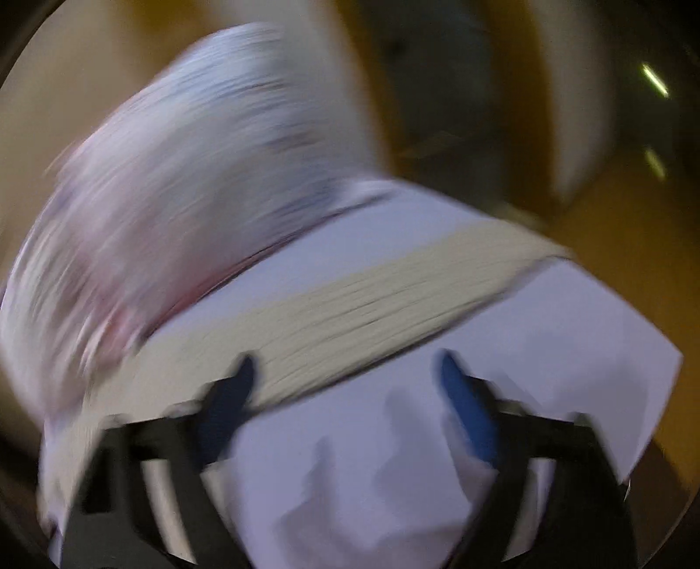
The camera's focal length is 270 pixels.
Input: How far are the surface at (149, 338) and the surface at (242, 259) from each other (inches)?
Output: 8.3 inches
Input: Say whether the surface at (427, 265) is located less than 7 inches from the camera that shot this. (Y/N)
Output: N
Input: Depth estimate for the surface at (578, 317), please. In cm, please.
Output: 17.8 centimeters
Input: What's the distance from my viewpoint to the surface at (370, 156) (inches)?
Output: 19.0 inches
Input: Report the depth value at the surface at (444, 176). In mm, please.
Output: 1125 millimeters
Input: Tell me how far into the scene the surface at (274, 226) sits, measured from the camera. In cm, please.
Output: 34.5 centimeters
